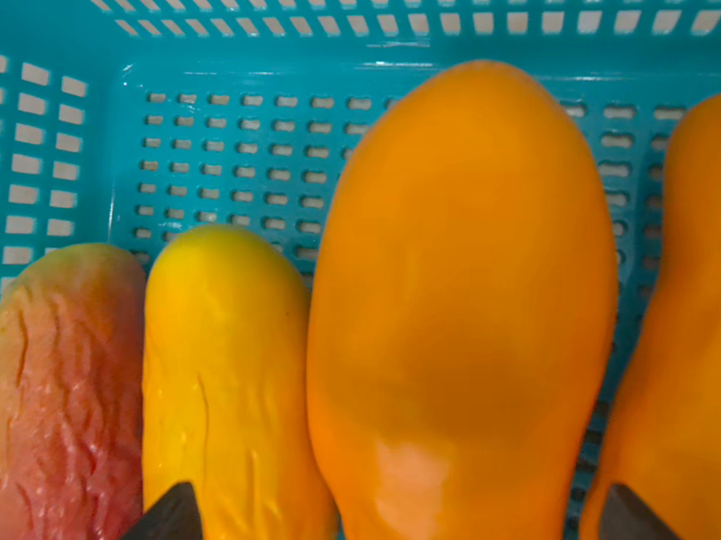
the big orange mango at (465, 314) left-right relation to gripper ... right
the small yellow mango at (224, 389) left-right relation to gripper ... left
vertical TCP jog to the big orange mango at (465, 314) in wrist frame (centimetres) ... 2.9 up
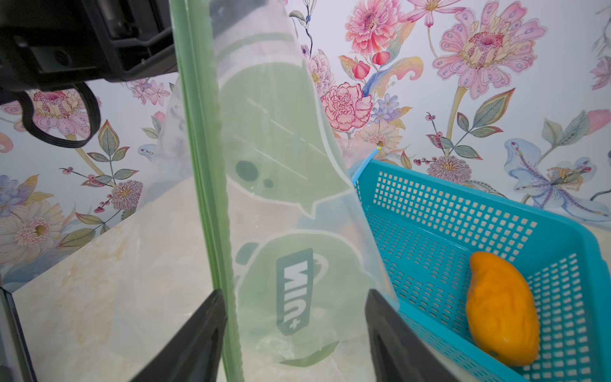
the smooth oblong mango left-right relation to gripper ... right
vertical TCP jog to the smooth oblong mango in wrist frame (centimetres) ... 16.4 down
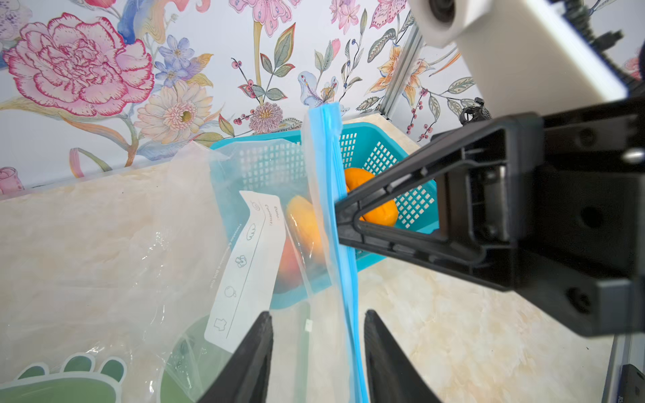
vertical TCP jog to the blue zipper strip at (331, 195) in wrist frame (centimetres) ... 4.1 up
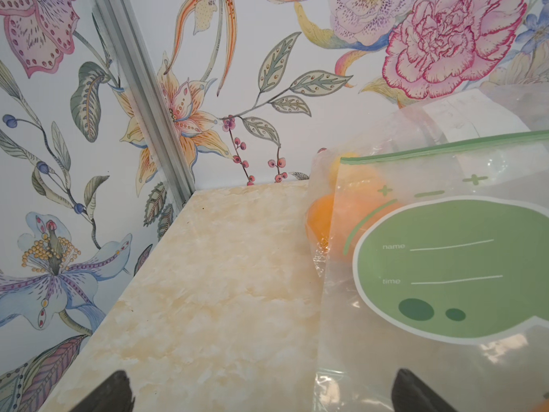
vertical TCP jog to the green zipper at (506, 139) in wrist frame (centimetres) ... 5.6 up
